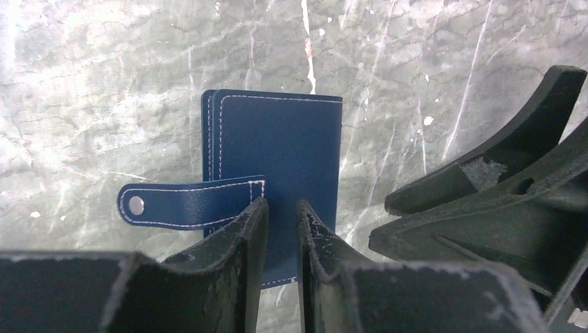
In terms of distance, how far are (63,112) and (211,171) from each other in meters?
0.07

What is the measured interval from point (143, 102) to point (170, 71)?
20 mm

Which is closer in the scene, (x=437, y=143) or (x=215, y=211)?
(x=215, y=211)

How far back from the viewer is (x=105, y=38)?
0.457 ft

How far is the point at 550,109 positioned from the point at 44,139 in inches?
9.63

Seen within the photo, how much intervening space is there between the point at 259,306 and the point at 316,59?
156mm

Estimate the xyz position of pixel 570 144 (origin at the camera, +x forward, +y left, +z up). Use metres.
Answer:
(0.107, -0.101, 0.009)

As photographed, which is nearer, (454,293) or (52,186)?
(454,293)

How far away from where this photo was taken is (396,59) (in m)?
0.19

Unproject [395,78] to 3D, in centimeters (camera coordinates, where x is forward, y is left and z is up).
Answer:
(19.3, -6.6, 5.9)

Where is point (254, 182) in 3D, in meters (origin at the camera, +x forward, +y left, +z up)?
(0.149, 0.019, -0.007)

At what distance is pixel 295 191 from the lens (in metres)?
0.16

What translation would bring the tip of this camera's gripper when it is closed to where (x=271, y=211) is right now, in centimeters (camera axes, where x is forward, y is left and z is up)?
(0.8, 0.5, -0.5)

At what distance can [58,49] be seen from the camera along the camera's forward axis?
134 mm

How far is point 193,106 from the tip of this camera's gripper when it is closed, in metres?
0.07

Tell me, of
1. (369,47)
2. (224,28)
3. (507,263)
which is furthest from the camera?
(369,47)

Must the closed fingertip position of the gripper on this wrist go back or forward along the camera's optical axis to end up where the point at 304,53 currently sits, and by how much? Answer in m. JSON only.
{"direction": "forward", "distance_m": 0.022}

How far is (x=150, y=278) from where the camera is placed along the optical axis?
0.04 m

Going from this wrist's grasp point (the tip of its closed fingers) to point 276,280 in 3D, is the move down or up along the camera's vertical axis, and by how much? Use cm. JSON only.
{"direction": "down", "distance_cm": 4.6}

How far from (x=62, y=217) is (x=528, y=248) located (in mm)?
215

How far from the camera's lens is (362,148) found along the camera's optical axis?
194 mm

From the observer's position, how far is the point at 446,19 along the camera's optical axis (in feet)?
0.65

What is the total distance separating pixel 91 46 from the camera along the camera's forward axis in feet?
0.45

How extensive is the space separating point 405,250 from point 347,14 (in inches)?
5.44

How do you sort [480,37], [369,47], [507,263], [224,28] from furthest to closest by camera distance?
[480,37]
[369,47]
[224,28]
[507,263]

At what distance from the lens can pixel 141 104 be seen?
0.15m

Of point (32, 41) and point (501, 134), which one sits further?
point (501, 134)
